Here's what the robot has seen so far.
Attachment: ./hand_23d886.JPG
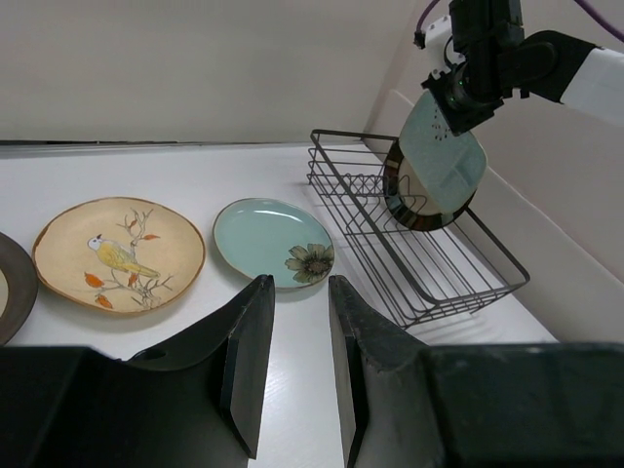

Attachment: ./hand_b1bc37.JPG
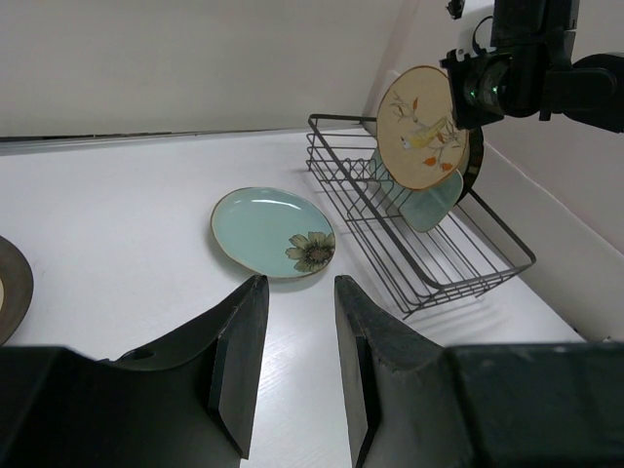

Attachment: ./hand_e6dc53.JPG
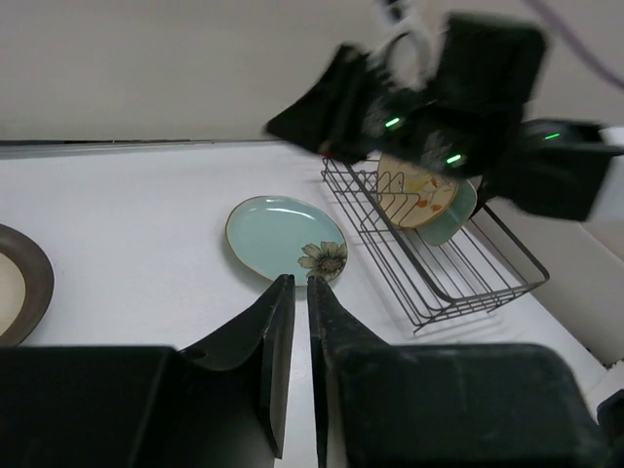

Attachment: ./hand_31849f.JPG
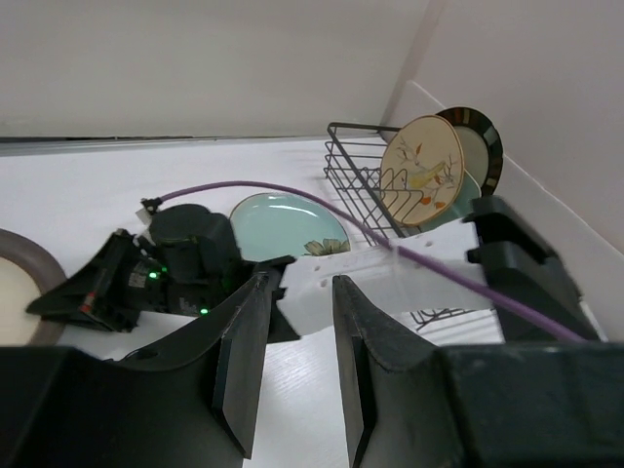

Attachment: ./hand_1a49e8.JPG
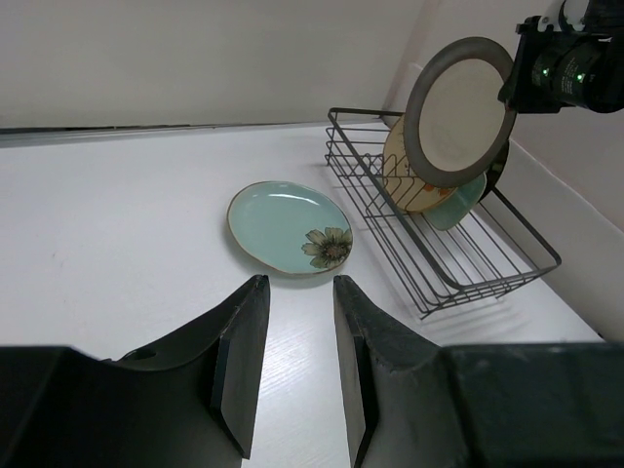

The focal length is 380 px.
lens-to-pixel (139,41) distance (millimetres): 575
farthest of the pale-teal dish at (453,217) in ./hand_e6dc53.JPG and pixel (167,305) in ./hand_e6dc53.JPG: pale-teal dish at (453,217) in ./hand_e6dc53.JPG
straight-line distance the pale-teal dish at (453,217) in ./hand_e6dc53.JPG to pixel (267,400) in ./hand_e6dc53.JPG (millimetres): 629
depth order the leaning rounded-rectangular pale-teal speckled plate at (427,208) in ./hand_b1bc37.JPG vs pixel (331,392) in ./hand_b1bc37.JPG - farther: leaning rounded-rectangular pale-teal speckled plate at (427,208) in ./hand_b1bc37.JPG
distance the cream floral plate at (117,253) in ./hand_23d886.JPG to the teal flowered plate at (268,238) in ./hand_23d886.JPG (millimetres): 222
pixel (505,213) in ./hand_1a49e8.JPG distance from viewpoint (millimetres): 804
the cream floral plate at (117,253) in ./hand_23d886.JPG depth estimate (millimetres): 496
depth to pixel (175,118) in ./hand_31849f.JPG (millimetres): 695
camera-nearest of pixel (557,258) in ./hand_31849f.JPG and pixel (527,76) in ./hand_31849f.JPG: pixel (557,258) in ./hand_31849f.JPG
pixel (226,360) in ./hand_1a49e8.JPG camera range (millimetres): 81
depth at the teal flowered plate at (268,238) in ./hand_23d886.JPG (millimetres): 619
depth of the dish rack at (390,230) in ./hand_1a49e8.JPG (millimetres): 681
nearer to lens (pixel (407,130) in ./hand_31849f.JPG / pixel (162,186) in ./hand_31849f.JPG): pixel (162,186) in ./hand_31849f.JPG
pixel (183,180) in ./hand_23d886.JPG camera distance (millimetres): 654
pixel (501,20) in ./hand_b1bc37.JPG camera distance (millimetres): 360
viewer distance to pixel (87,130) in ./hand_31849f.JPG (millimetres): 628
